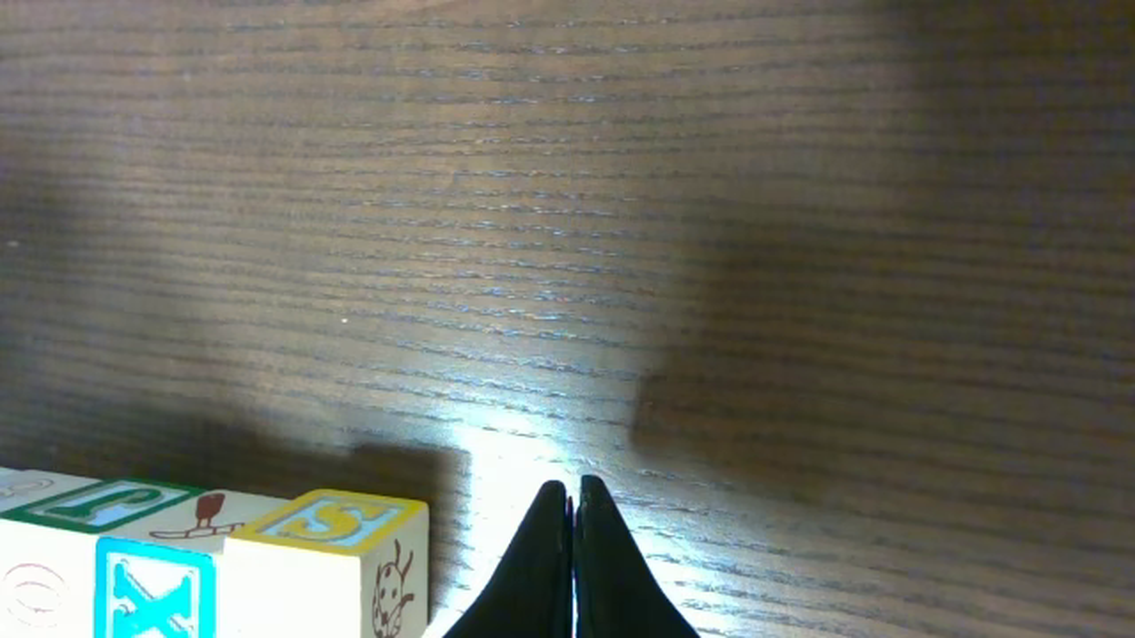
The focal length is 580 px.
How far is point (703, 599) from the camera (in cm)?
11.9
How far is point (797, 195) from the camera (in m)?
0.11
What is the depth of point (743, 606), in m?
0.12
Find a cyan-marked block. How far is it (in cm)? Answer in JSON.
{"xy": [155, 578], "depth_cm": 11.1}
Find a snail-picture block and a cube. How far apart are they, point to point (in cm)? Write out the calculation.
Snail-picture block: at (328, 559), depth ~ 10.2 cm
Cube: at (54, 529), depth ~ 11.7 cm
Offset in the image plane ~ 6.2 cm
Depth offset = 11.7 - 10.2 = 1.5 cm
Distance = sqrt(offset in the image plane**2 + depth offset**2) = sqrt(6.2**2 + 1.5**2) = 6.4 cm
